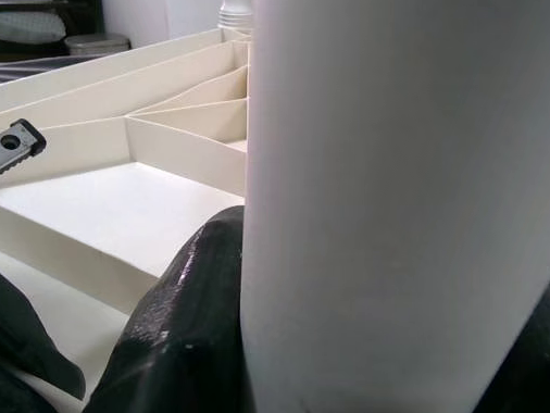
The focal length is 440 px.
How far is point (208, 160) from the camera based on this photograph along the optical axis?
0.949 ft

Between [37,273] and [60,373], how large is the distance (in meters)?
0.116

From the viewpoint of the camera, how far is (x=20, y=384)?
12.9 cm

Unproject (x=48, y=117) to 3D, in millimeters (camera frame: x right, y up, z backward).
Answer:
(-175, 69, -347)

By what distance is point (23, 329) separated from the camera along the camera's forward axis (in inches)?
5.31

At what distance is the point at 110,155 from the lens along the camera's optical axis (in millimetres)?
316

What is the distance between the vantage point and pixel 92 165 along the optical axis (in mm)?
313

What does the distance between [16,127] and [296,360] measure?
13.7cm

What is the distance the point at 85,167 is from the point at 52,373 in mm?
204

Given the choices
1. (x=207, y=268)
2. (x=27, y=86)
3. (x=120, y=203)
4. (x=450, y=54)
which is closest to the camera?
(x=450, y=54)

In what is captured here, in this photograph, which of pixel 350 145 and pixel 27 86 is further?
pixel 27 86

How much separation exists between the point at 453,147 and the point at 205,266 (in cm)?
3.7

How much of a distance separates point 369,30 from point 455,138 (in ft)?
0.049

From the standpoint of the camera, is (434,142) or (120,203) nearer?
(434,142)

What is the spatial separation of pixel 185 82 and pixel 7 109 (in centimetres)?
17.3

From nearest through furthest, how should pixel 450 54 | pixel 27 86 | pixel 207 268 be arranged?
1. pixel 450 54
2. pixel 207 268
3. pixel 27 86

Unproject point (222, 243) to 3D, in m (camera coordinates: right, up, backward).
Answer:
(-0.008, -0.006, -0.067)

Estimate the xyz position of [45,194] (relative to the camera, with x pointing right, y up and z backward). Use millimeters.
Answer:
(-143, 8, -282)

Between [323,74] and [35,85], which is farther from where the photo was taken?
[35,85]

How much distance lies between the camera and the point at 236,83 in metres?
0.424

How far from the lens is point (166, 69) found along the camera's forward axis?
0.460 meters

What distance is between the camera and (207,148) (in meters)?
0.289

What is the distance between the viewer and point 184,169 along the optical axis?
0.297m
